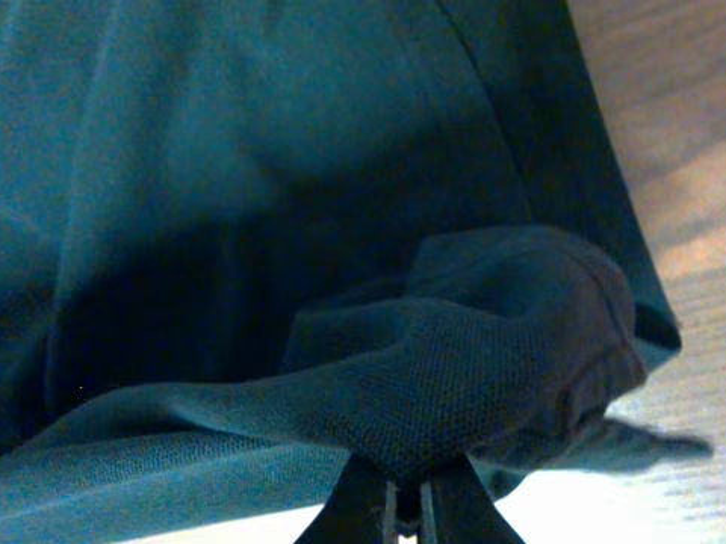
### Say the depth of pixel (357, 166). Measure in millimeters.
187 millimeters

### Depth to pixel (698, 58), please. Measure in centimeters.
14.7 centimeters

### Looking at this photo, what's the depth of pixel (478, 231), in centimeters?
17.5 centimeters

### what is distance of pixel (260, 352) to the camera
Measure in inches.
8.2 inches

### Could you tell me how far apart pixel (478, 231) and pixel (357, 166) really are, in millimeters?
52 millimeters

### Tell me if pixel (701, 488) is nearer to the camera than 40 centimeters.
yes

